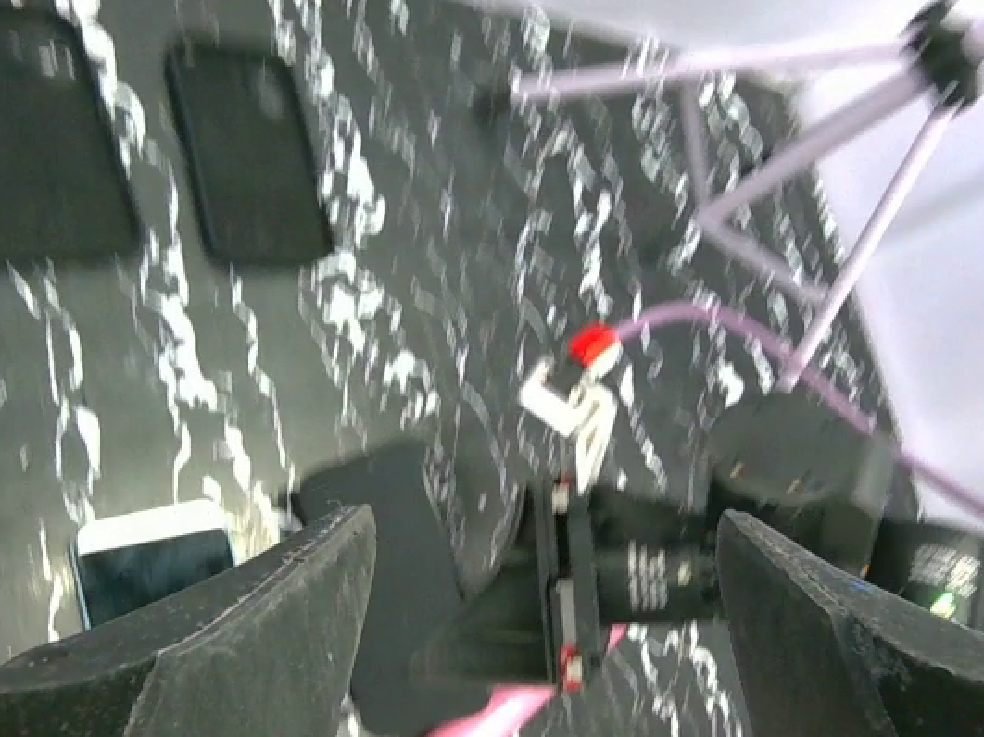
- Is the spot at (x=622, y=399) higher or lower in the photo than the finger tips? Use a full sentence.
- In the photo, the spot at (x=622, y=399) appears higher than the finger tips.
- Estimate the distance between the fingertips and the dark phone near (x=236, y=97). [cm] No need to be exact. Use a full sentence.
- The dark phone near (x=236, y=97) is located 43 centimetres from the end effector's fingertips.
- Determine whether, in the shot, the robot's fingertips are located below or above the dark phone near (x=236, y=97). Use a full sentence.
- The robot's fingertips appear below the dark phone near (x=236, y=97) in the shot.
